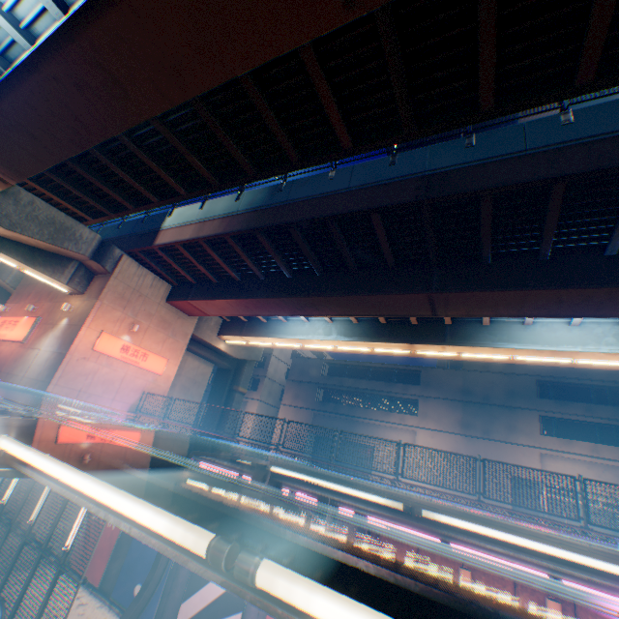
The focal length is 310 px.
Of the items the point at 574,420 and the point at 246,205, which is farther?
the point at 574,420

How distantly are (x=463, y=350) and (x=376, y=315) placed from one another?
17.8 feet

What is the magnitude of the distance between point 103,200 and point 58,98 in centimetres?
728

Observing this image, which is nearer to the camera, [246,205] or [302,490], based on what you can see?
[302,490]

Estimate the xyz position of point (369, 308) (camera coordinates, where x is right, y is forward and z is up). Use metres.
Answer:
(2.81, 14.40, 0.07)

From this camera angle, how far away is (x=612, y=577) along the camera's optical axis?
124 inches

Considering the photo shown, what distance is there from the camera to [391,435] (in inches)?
1203

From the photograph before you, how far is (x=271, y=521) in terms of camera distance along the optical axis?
129 cm

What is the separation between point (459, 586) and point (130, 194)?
16.5 meters

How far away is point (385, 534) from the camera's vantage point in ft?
32.0

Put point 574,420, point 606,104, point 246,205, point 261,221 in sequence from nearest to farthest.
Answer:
point 606,104
point 261,221
point 246,205
point 574,420

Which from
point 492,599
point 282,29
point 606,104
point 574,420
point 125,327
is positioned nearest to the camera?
point 492,599

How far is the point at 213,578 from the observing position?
1276 mm

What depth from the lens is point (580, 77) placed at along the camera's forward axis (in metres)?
6.38

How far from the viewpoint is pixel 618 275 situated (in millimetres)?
9664

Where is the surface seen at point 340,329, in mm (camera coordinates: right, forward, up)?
(1988, 19578, -1254)

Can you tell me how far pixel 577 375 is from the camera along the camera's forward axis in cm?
2611

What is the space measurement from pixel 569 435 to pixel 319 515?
93.0ft

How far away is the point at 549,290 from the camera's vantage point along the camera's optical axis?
1037 centimetres

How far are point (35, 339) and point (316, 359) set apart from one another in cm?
2660

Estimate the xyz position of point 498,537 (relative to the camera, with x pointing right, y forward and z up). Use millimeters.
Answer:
(2107, 3449, -2538)

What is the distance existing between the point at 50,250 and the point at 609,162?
22.6m

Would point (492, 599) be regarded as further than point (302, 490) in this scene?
No
